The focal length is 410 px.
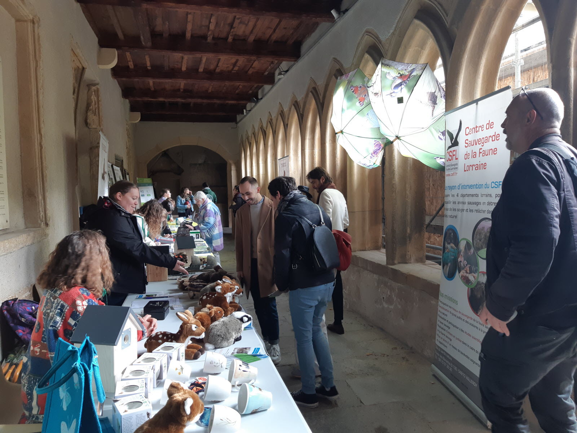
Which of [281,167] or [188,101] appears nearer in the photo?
[281,167]

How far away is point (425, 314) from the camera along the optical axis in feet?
11.0

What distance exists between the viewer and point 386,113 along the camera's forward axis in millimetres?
3051

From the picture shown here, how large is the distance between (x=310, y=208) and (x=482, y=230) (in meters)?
1.01

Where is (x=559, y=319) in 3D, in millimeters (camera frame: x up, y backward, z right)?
(-365, -1450, 961)

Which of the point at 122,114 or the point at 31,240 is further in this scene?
the point at 122,114

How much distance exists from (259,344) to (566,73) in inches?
82.0

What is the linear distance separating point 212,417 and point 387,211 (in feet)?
10.7

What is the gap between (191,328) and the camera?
5.90ft

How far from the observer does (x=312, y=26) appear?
6105mm

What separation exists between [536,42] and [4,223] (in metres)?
6.54

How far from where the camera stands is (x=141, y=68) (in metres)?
8.13

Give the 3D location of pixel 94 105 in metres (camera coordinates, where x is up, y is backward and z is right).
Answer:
(1.56, -5.74, -2.73)

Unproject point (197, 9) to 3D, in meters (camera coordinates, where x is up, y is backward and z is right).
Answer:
(2.39, -4.73, -1.06)

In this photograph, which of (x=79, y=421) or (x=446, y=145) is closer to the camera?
(x=79, y=421)

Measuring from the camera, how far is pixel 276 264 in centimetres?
251

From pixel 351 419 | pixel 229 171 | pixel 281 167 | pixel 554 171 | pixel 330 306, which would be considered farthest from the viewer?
pixel 229 171

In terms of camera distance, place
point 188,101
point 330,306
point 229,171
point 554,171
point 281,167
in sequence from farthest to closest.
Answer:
point 229,171 → point 188,101 → point 281,167 → point 330,306 → point 554,171

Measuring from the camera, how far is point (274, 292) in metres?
2.98

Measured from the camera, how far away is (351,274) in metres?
4.97

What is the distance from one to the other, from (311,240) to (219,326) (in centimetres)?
89

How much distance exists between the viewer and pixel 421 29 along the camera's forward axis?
351 centimetres

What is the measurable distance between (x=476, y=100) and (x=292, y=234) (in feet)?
4.32
